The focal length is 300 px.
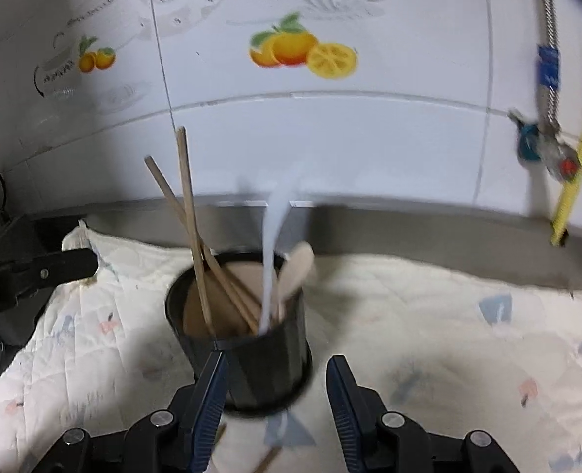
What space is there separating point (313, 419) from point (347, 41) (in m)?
0.34

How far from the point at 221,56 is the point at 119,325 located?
1.094 ft

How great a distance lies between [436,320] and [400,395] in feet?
0.33

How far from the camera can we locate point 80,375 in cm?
25.7

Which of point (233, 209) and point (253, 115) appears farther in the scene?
point (233, 209)

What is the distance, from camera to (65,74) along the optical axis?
27.5 cm

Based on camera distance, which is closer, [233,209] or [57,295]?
[233,209]

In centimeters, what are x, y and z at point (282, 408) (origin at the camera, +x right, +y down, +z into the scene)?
(-0.6, 14.6, 22.7)

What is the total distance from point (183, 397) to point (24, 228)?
0.44 meters

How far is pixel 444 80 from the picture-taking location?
231 millimetres

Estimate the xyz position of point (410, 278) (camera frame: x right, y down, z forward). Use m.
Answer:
(0.131, 0.042, 0.306)

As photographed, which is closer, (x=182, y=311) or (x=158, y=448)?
(x=158, y=448)

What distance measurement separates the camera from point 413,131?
26.7 cm

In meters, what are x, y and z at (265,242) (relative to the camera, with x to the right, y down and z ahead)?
(-0.019, 0.004, 0.229)

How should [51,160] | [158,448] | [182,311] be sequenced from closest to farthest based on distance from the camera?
[158,448]
[182,311]
[51,160]

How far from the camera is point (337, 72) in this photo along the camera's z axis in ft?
0.83

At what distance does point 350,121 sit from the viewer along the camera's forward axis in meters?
0.28

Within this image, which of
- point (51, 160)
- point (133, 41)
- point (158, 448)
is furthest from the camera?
point (51, 160)

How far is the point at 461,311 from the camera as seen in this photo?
284mm

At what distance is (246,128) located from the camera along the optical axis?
30.0 cm

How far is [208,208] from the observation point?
32.8 cm

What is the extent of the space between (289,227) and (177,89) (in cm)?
19.8

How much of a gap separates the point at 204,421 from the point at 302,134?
10.80 inches
